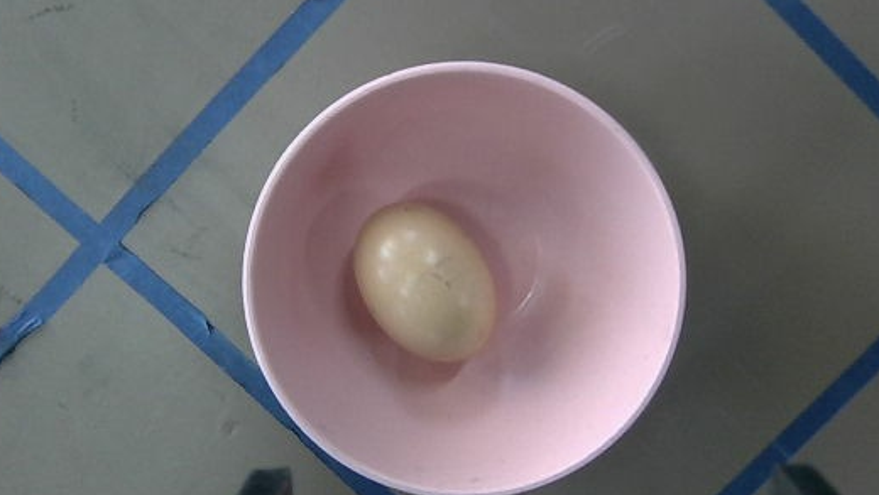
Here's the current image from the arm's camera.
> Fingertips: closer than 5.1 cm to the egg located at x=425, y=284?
no
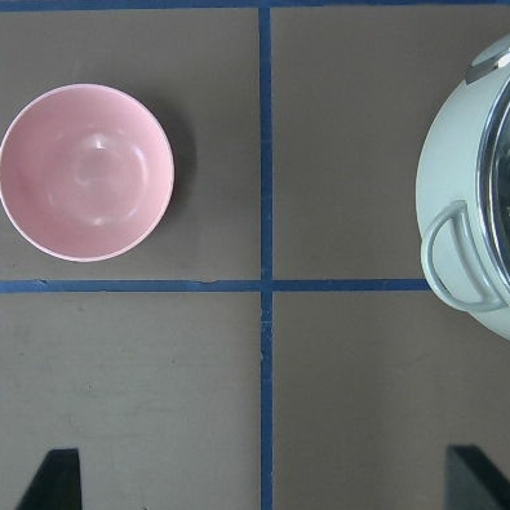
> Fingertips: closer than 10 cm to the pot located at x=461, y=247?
no
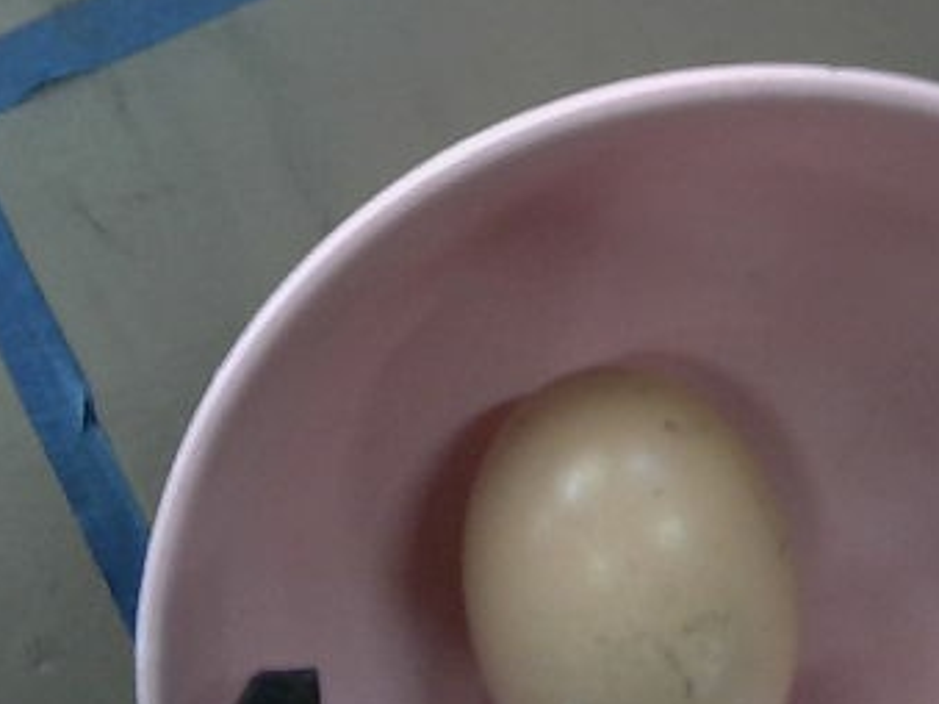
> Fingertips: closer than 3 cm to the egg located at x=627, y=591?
yes
